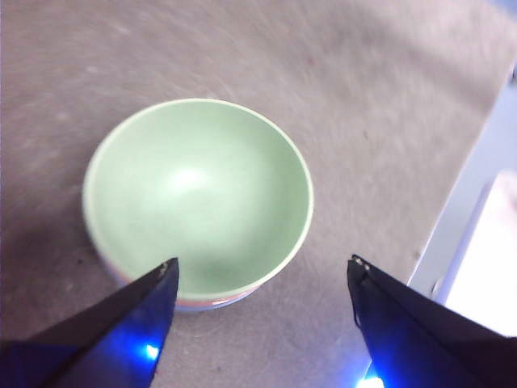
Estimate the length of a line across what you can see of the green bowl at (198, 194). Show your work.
Real size ~ 15.2 cm
Edges: (134, 114), (259, 286)
Apparent size = sqrt((259 - 134)**2 + (286 - 114)**2) = 213 px
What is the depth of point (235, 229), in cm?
33.0
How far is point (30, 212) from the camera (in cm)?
33.1
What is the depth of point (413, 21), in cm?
61.1
